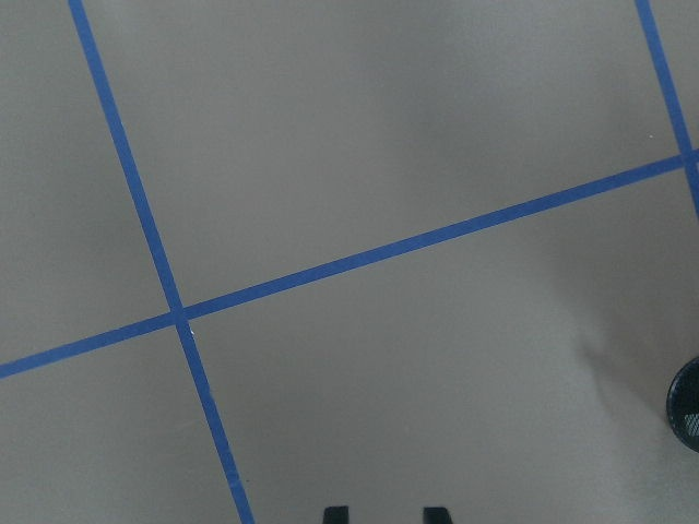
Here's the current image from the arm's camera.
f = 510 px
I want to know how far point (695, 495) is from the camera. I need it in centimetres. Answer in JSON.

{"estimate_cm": 39.4}

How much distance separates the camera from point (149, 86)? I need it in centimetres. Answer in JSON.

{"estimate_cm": 37.5}

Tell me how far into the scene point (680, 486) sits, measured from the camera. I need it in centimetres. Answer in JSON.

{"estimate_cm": 39.3}

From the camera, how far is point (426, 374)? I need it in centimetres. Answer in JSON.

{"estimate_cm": 38.9}

